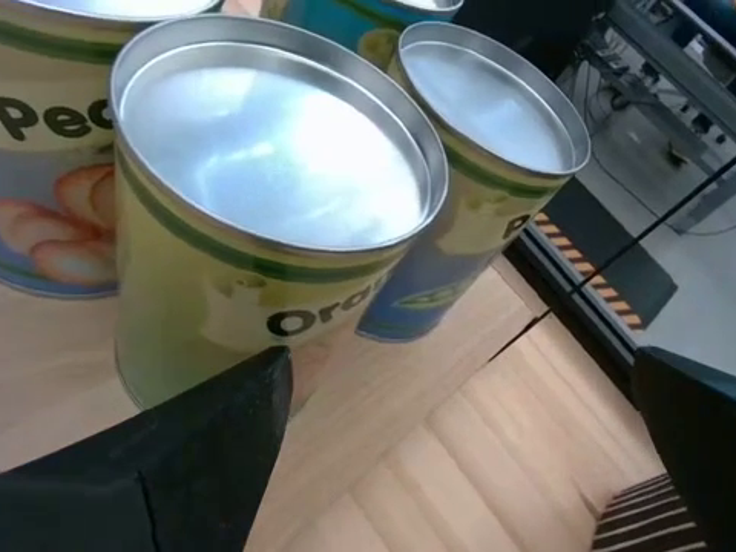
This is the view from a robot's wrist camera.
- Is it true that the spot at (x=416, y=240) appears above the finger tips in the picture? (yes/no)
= Yes
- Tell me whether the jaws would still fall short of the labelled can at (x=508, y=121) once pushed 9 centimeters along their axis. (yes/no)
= No
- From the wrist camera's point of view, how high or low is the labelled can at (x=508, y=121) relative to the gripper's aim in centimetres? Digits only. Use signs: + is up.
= 4.8
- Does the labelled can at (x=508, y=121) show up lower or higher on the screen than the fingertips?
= Higher
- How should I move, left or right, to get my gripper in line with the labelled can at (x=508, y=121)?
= right
